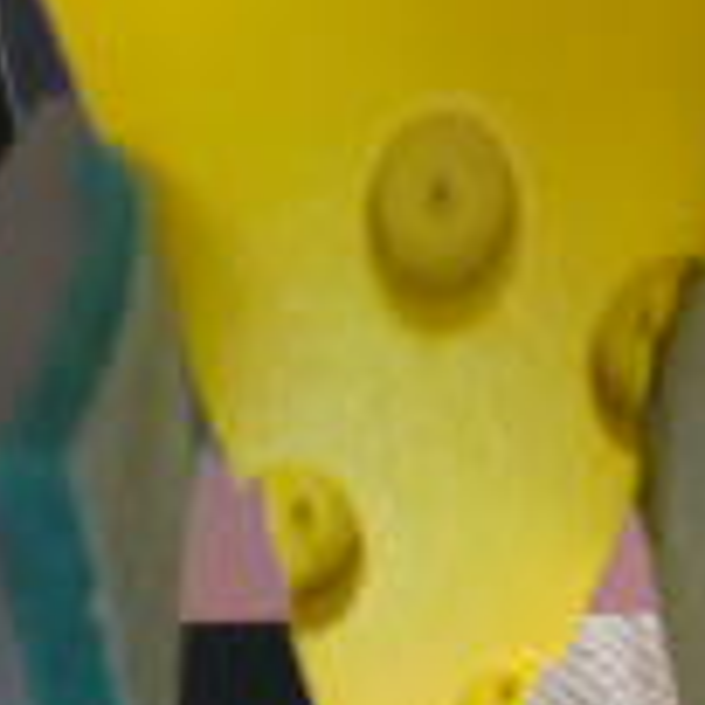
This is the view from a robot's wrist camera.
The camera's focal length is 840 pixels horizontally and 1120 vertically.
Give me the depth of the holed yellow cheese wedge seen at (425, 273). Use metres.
around 0.073 metres

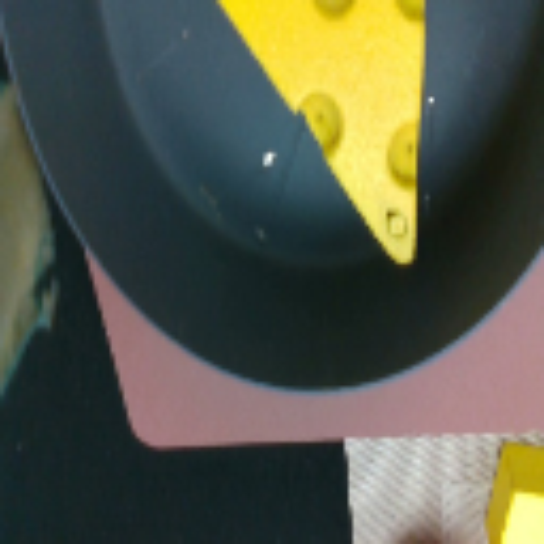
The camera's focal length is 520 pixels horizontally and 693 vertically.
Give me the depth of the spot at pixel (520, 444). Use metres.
around 0.242 metres

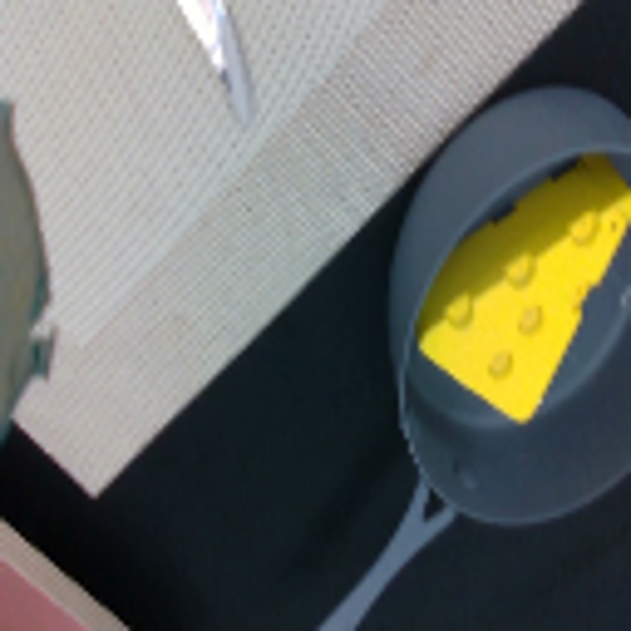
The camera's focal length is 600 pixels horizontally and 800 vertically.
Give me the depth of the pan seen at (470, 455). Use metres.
around 0.258 metres

